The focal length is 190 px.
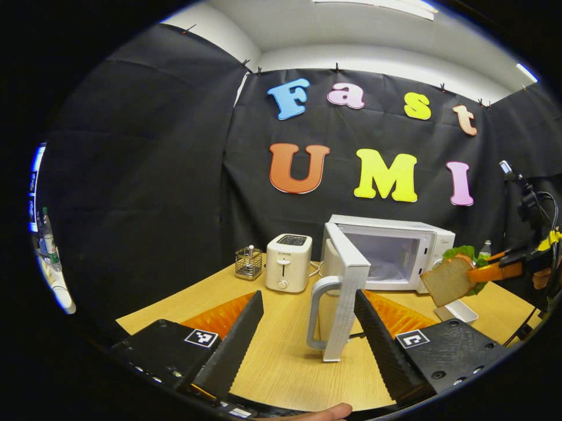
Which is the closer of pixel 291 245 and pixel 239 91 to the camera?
pixel 291 245

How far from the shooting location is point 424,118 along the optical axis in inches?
27.95

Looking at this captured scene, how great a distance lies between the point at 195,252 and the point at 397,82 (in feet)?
5.278

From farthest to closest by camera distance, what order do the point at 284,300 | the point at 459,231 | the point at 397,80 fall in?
the point at 397,80, the point at 459,231, the point at 284,300

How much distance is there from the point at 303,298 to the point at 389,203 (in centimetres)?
65.5

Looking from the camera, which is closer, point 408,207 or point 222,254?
point 408,207

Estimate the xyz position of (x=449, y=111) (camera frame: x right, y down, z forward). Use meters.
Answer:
(0.986, -0.724, 0.628)

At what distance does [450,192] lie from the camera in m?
0.667

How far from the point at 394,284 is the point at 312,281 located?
264 millimetres

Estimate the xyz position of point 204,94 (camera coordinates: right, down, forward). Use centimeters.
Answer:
(-43.5, -67.6, 74.2)

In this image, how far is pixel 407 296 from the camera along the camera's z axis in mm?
415

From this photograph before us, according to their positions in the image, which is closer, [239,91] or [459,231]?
[459,231]

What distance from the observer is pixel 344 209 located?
86.2cm

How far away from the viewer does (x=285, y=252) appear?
48.8cm

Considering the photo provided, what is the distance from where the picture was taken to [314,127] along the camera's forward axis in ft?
2.927

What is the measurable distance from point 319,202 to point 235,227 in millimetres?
473

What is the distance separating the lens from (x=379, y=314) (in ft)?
0.295

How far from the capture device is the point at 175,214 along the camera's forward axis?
75.0 cm

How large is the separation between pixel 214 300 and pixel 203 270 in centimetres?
52.4

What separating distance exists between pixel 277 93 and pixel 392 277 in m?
1.203

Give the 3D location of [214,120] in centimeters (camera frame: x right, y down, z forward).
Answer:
(-37.4, -53.5, 84.7)

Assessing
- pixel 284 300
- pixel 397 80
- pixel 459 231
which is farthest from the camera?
pixel 397 80

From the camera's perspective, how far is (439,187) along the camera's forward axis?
2.272ft
